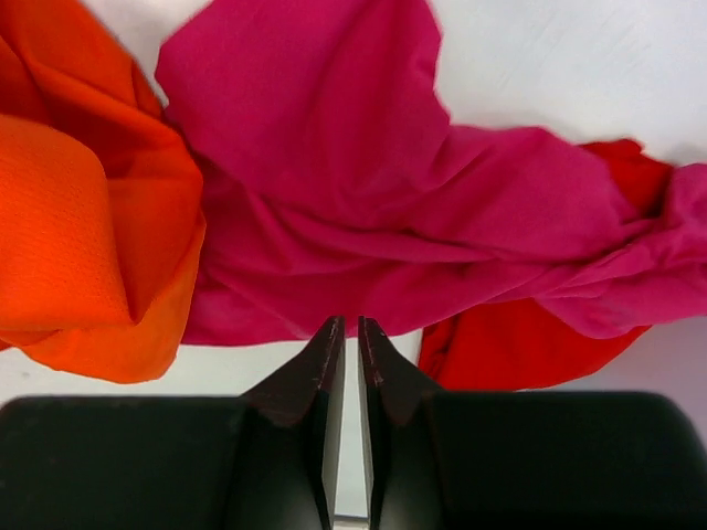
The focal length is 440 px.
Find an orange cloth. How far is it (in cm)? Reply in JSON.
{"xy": [102, 221], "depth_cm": 13.4}
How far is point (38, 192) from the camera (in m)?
0.120
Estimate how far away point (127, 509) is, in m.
0.028
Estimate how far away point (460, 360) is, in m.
0.324
